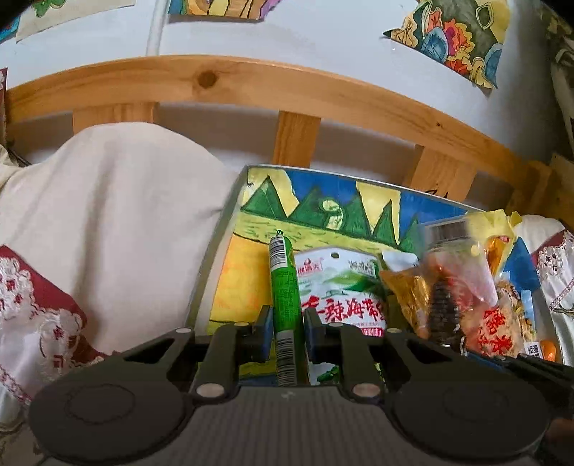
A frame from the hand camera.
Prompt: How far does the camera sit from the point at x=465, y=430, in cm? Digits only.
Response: 3.7

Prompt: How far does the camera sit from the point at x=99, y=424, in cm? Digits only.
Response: 3.7

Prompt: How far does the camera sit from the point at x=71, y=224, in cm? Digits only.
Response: 15.6

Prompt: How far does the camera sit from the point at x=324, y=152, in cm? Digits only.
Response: 30.2

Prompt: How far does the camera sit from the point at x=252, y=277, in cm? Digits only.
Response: 21.6

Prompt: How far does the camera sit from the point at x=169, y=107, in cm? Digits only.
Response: 24.4

